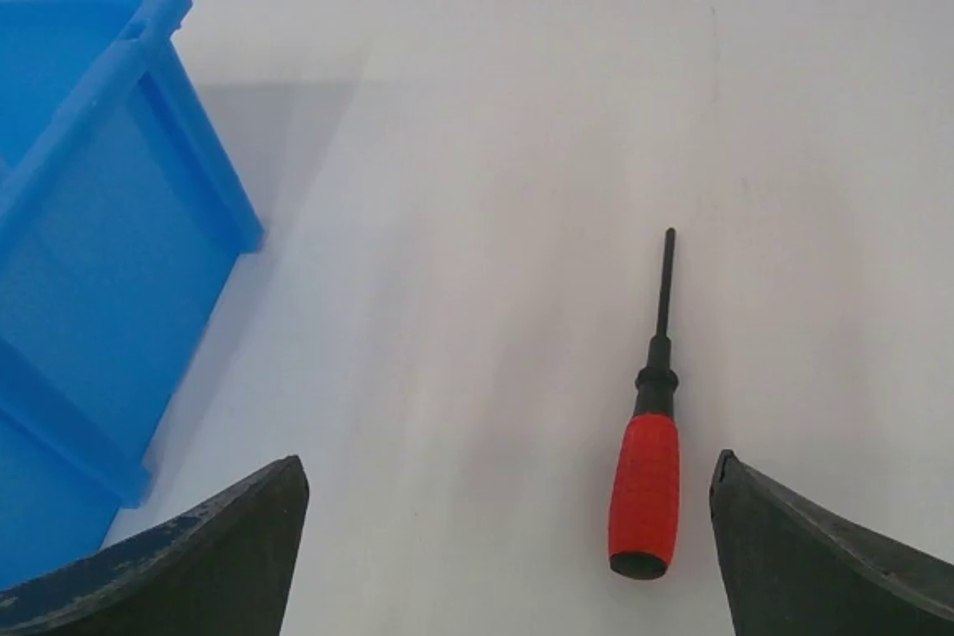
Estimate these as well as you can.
Is the blue bin at [32, 223] to the left of the tool center point of the end effector? Yes or no?
Yes
In the photo, does the screwdriver at [645, 471] need to be moved right or left to come in line with the stationary gripper?
Left
